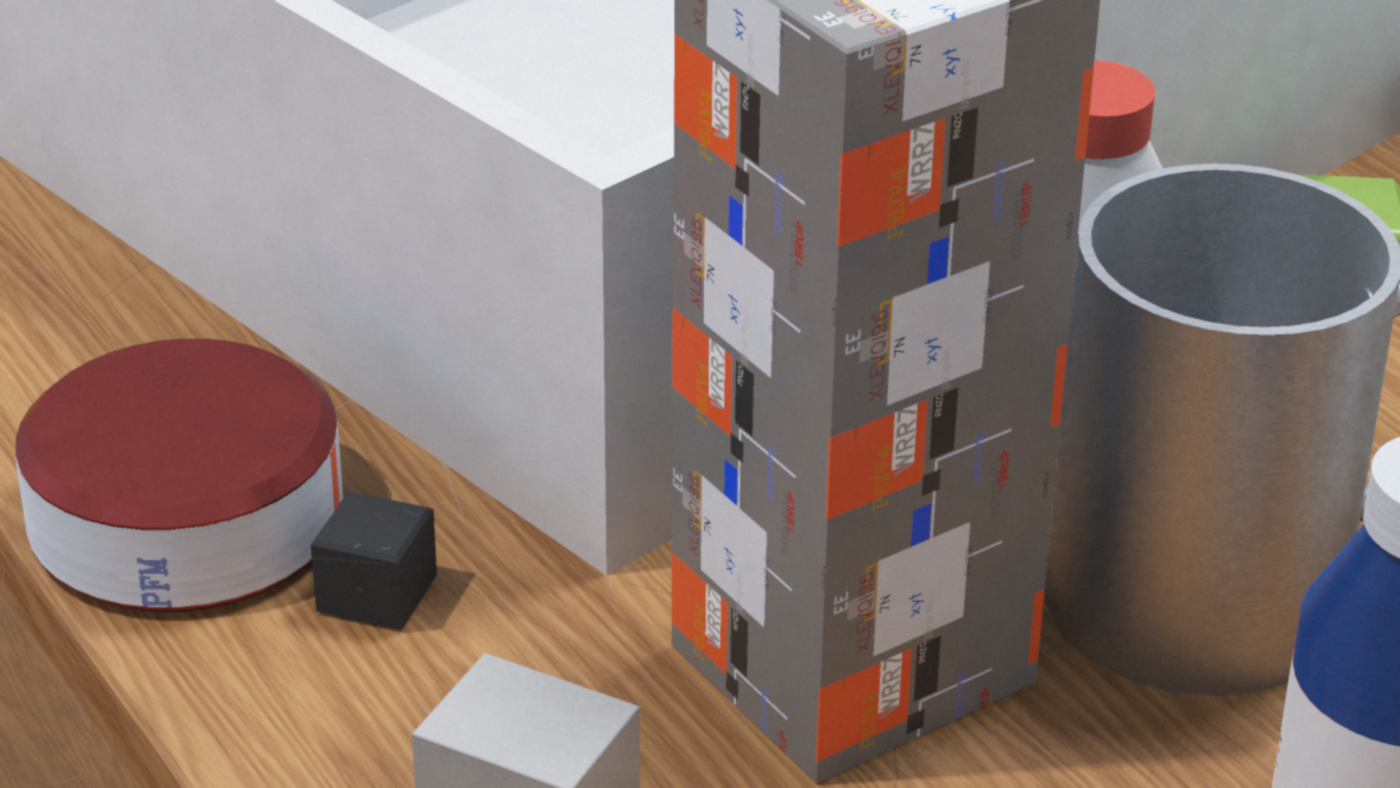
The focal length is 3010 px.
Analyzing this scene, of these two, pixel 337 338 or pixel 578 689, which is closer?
pixel 578 689

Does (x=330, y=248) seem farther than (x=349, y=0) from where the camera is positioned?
No

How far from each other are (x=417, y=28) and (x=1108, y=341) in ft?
1.301

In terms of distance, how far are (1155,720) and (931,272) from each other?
15.4 centimetres

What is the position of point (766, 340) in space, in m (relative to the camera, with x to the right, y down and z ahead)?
(0.015, -0.012, 0.687)

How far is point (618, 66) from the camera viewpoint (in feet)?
3.374

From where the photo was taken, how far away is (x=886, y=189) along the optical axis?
25.48 inches

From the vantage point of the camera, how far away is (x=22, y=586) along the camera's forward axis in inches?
32.20

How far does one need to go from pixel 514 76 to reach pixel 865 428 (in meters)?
0.373

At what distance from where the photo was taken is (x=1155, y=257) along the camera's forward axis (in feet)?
2.544

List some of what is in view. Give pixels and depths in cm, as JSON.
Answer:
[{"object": "block", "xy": [374, 560], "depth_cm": 77.1}]

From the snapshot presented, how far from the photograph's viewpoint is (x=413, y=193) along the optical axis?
0.800m

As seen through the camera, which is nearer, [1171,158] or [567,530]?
[567,530]

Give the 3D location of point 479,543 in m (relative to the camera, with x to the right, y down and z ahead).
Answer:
(-0.060, 0.040, 0.814)

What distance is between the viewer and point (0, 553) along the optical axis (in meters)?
0.829

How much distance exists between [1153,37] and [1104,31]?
0.083 feet

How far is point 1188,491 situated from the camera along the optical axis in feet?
2.398

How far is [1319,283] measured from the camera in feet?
2.523
